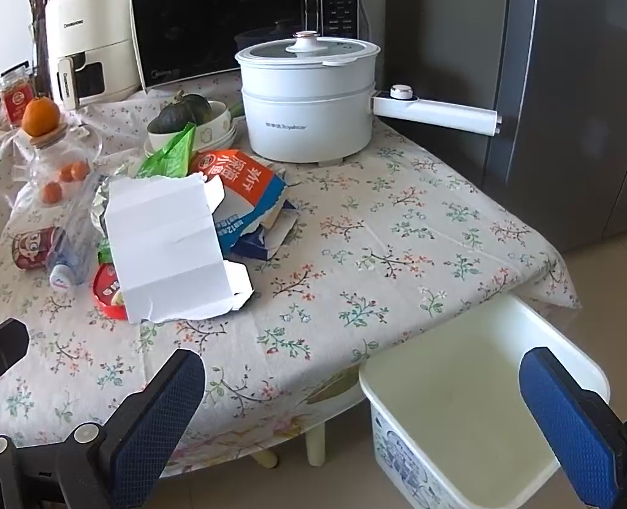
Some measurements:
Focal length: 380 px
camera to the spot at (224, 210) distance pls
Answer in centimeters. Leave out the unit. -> 41.7
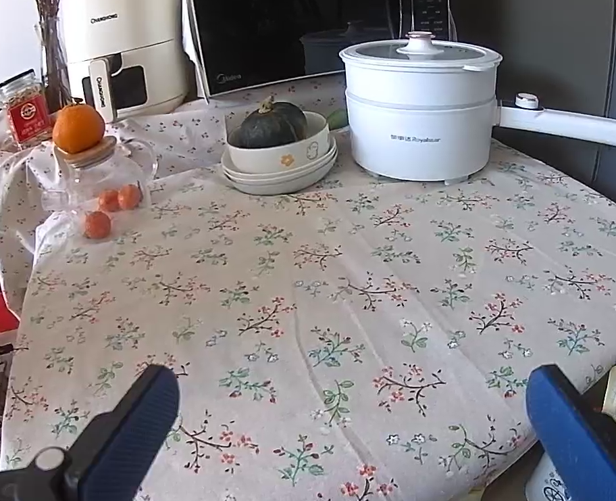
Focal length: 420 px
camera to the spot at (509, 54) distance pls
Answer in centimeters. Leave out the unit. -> 73.9
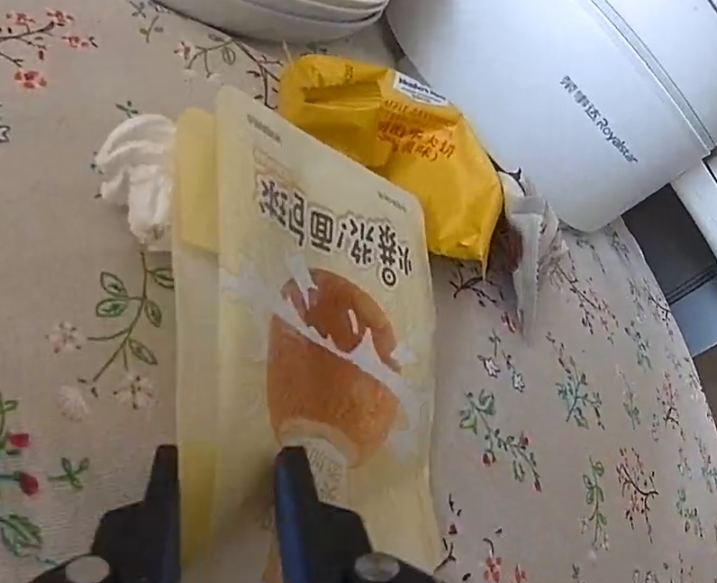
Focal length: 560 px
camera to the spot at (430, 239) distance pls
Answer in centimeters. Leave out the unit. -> 20.4
